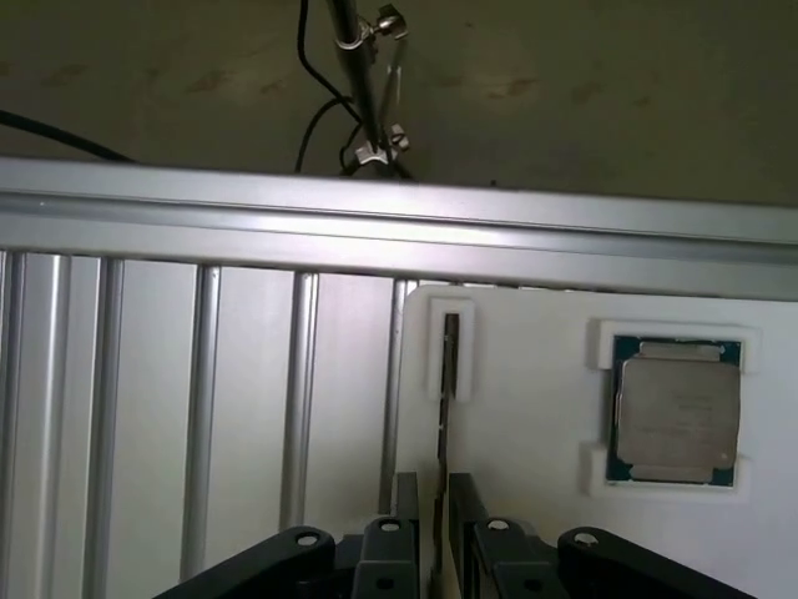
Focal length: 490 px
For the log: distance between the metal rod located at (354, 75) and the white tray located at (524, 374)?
32.8 cm
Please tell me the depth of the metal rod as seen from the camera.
41.3 cm
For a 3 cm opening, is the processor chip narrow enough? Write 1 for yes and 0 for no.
0
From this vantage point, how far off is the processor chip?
17.1 cm
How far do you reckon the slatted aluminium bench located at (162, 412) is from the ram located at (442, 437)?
11.1 cm
